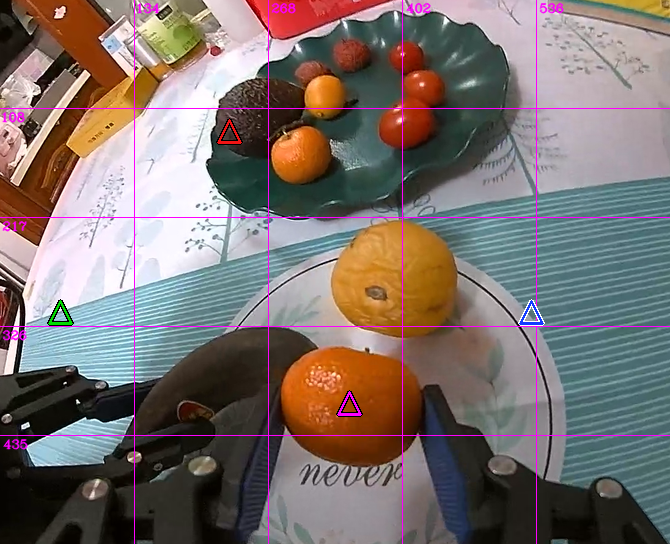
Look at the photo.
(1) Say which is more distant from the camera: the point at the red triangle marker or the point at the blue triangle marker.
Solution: the point at the red triangle marker
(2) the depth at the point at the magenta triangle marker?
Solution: ~10.2cm
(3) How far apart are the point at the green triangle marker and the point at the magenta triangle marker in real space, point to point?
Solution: ~40.6cm
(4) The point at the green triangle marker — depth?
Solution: ~34.6cm
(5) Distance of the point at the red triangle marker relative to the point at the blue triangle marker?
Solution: ~23.0cm
